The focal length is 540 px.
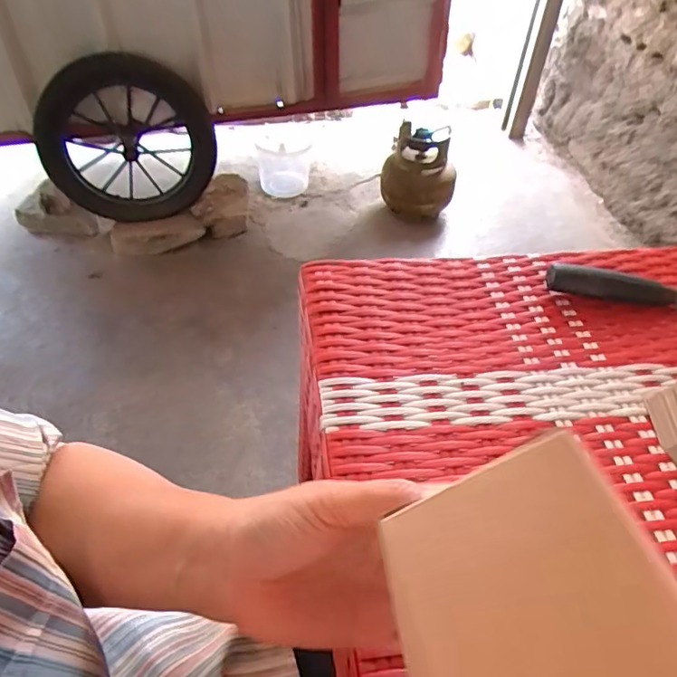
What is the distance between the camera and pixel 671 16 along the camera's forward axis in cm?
171.3

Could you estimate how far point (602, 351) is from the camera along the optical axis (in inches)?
17.27

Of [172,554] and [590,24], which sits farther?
[590,24]

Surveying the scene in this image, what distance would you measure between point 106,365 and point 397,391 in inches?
47.61

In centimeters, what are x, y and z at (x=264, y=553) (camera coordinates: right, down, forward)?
(-3.3, 9.5, 23.8)

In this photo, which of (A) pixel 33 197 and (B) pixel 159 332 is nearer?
(B) pixel 159 332

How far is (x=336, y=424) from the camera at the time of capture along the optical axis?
14.66 inches

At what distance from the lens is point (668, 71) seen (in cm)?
168.5

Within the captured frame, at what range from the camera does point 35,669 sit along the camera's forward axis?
243 mm

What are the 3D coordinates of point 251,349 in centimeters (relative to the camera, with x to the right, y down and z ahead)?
(-22.8, 3.0, 141.0)

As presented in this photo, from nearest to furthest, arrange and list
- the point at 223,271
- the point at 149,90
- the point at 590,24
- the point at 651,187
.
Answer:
the point at 149,90 < the point at 223,271 < the point at 651,187 < the point at 590,24

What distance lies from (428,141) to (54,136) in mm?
1057

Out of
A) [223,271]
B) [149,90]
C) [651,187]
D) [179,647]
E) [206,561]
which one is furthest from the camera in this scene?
[651,187]

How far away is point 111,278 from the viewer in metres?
1.549

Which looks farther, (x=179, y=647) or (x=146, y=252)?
(x=146, y=252)

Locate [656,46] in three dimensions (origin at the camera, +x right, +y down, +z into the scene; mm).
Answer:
(1050, -964, 1781)

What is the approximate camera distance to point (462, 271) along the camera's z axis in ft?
1.604

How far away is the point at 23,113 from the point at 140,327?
0.617 meters

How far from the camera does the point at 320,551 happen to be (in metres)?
0.236

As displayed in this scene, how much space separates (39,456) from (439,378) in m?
0.278

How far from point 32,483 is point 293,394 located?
3.402 feet

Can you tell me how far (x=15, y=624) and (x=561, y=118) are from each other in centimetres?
246.0

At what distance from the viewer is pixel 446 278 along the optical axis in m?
0.483
